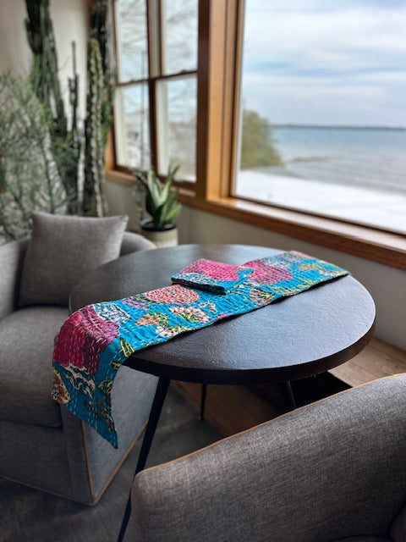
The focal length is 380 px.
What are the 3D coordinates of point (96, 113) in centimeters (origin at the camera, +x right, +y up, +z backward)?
(-78, 114, -274)

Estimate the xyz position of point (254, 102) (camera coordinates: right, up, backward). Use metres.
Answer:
(0.29, 0.96, -2.14)

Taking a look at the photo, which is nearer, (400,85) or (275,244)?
(400,85)

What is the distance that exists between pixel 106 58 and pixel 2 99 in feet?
2.73

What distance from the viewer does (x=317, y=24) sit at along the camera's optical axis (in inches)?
67.7

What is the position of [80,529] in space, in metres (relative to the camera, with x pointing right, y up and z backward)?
(-0.38, -0.79, -1.16)

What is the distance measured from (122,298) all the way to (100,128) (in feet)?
7.33

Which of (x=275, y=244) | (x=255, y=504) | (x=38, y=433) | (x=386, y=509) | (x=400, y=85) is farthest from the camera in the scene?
(x=275, y=244)

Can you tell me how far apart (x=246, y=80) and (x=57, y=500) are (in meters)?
2.16

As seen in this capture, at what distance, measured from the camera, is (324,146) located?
74.7 inches

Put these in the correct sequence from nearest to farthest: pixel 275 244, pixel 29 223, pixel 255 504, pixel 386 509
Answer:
pixel 255 504 → pixel 386 509 → pixel 275 244 → pixel 29 223

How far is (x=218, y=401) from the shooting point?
174cm

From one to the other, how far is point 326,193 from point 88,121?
1.82m

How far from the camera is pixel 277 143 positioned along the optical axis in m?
2.13

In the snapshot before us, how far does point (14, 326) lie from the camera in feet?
4.68

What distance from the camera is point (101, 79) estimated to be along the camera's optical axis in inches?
106

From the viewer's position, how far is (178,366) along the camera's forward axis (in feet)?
2.43

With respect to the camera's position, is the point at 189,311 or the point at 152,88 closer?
the point at 189,311

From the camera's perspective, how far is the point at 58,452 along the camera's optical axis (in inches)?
45.0

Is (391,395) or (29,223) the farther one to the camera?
(29,223)

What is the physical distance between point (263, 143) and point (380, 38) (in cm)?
79

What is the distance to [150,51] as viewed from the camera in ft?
8.96

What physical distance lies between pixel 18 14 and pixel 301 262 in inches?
119
